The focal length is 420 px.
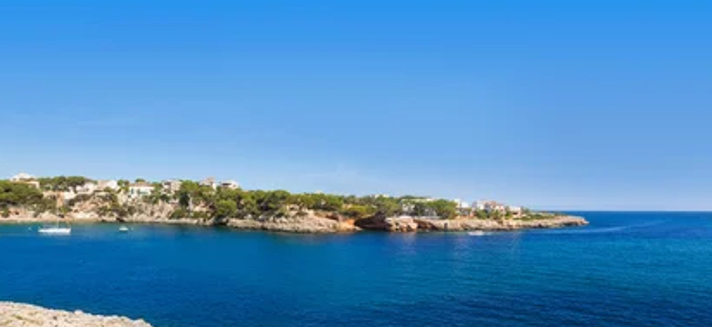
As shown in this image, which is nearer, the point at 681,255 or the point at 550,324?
the point at 550,324

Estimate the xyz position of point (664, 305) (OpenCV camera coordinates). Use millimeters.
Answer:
(27393, 12683, 33873)

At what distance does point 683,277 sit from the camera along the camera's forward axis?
45797mm

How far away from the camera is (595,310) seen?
3307cm

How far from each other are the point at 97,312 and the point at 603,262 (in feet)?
208

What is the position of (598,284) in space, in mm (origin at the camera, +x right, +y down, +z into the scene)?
(26904, 13492, 43111)

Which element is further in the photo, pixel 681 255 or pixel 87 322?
pixel 681 255

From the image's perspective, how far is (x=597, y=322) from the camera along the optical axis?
2988 centimetres

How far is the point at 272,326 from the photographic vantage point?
32.8 metres

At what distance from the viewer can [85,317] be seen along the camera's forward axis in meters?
28.6

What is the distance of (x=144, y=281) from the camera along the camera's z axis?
51056 mm

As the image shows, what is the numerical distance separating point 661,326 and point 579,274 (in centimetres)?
2204

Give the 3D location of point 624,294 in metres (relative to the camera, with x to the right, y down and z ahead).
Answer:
(26.45, 13.02, 38.00)

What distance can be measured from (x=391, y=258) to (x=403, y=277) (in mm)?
17677

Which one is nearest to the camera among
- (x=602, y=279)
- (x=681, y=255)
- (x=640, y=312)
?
(x=640, y=312)

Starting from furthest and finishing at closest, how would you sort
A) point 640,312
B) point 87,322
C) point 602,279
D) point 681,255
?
point 681,255 > point 602,279 > point 640,312 > point 87,322

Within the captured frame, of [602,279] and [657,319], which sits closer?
[657,319]

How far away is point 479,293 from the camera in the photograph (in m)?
41.3

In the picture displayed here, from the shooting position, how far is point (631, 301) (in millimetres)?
35271

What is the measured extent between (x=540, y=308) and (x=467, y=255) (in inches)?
1545

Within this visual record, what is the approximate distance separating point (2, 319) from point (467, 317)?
29.5 meters

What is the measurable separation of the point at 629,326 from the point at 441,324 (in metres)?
13.9

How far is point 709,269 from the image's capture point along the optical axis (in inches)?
2035
